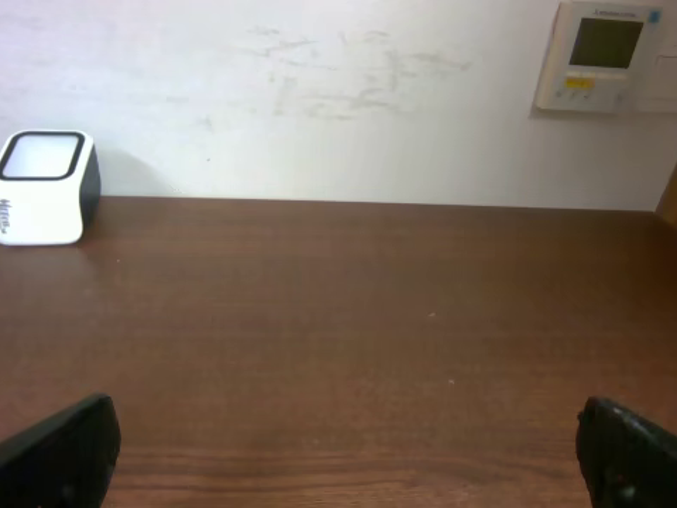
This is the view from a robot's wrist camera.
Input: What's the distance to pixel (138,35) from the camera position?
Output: 520 mm
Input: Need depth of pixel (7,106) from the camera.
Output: 542 mm
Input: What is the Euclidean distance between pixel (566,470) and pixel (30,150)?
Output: 583 mm
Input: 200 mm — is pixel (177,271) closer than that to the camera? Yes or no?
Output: no
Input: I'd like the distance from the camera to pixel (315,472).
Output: 273 mm
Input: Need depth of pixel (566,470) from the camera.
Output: 285 mm
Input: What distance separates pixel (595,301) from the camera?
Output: 463 mm
